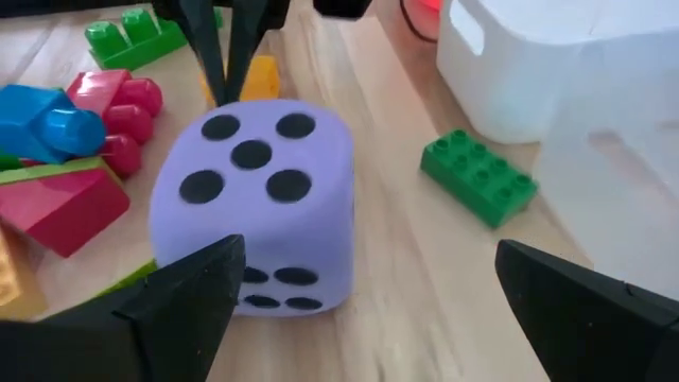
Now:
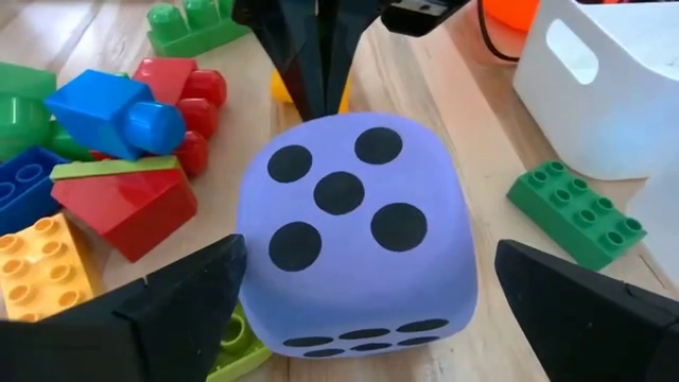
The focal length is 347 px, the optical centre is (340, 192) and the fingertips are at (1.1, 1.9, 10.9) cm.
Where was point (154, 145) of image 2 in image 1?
[74, 147]
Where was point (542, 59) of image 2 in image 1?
[450, 36]
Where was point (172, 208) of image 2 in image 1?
[101, 205]
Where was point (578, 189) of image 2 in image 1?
[477, 152]
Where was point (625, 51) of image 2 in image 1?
[500, 22]
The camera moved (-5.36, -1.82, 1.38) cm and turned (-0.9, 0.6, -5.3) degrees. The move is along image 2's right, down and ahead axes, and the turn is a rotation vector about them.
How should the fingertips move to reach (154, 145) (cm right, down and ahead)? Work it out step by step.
Match in image 1: (74, 147)
Lens distortion: small
Without the rotation = (74, 147) rotated by (0.9, -0.6, 5.3) degrees = (73, 116)
Parallax in x = 73 - 154 = -81 px
Pixels from centre = 73 - 340 = -267 px
Depth = (focal length * move right - pixels from centre * move ahead) / parallax = (347 * (-5.36) - (-267) * 1.38) / (-81) = (-1859.92 - (-368.46)) / (-81) = -1491.46 / (-81) = 18.4 cm
Right of the camera = (x - centre x) * depth / focal length = (154 - 340) * 18.4 / 347 = -9.9 cm
Down from the camera = (y - centre y) * depth / focal length = (145 - 192) * 18.4 / 347 = -2.5 cm
From the fingertips = (right, down, depth) - fingertips = (-9.9, -2.5, 18.4) - (1.1, 1.9, 10.9) = (-11.0, -4.4, 7.5) cm
Between the fingers? no
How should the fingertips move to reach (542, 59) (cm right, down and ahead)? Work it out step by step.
Match in image 1: (450, 36)
Lens distortion: small
Without the rotation = (450, 36) rotated by (0.9, -0.6, 5.3) degrees = (461, 41)
Parallax in x = 461 - 542 = -81 px
Pixels from centre = 461 - 340 = 121 px
Depth = (focal length * move right - pixels from centre * move ahead) / parallax = (347 * (-5.36) - 121 * 1.38) / (-81) = (-1859.92 - 166.98) / (-81) = -2026.9 / (-81) = 25.0 cm
Right of the camera ≈ 14.7 cm
Down from the camera ≈ -9.7 cm
From the fingertips = (right, down, depth) - fingertips = (14.7, -9.7, 25.0) - (1.1, 1.9, 10.9) = (13.6, -11.6, 14.1) cm
Between the fingers? no
